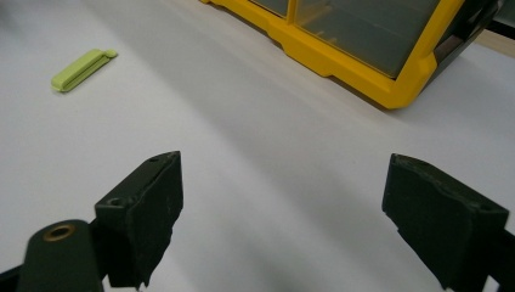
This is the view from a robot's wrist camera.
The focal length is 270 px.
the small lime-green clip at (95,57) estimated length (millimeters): 59
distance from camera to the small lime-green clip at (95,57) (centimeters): 24
